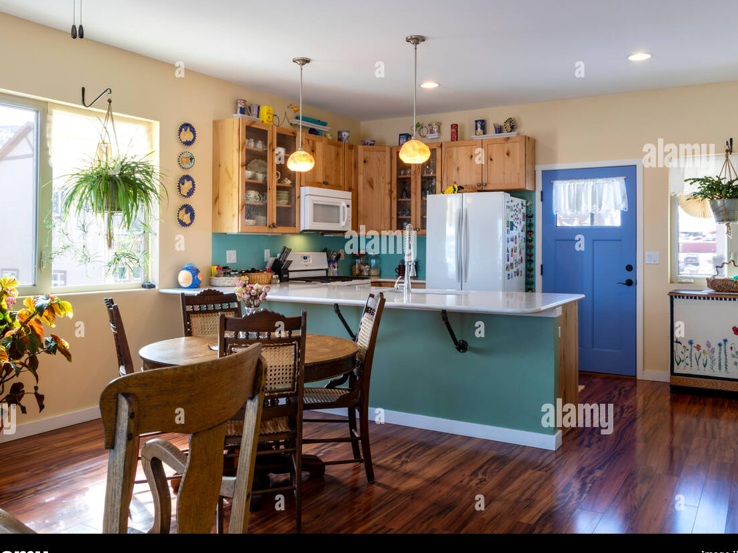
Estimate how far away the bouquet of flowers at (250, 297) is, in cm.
302.3
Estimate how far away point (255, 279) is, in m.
5.156
